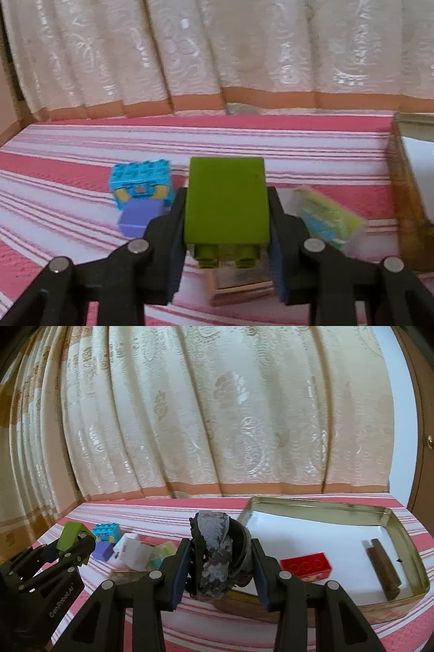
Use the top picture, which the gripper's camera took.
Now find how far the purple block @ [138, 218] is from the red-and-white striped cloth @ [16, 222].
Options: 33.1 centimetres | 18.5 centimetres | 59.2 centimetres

18.5 centimetres

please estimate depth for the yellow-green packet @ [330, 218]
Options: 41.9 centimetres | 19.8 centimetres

19.8 centimetres

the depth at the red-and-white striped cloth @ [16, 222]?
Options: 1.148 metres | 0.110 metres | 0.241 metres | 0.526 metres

0.241 metres

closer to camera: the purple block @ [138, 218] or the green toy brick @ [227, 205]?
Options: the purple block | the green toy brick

the green toy brick

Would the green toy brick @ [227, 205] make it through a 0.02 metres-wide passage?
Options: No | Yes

No

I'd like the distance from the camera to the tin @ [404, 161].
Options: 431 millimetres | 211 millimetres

211 millimetres

